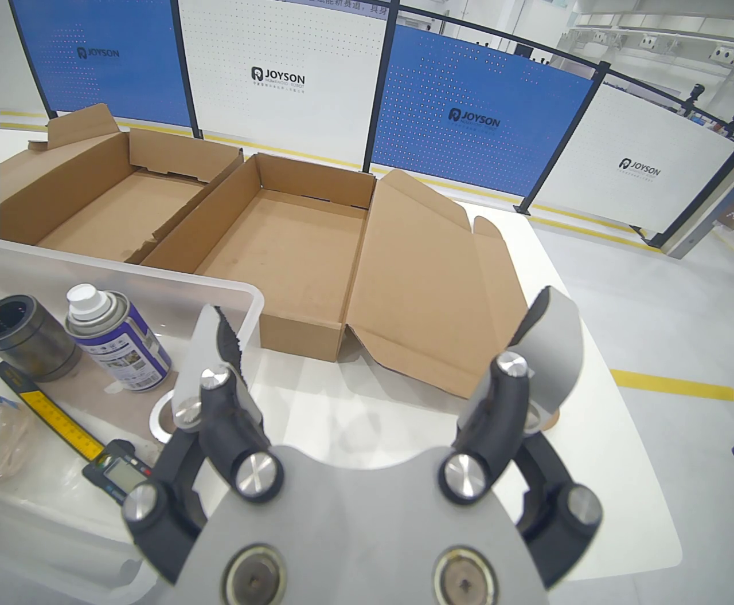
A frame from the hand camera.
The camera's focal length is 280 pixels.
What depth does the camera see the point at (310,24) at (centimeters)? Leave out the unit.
173.1

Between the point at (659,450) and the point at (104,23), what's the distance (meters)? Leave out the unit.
4.189

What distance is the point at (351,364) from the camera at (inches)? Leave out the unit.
11.9

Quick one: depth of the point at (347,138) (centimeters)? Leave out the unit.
222.5

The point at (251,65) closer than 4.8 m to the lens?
yes

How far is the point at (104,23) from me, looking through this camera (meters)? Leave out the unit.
1.723

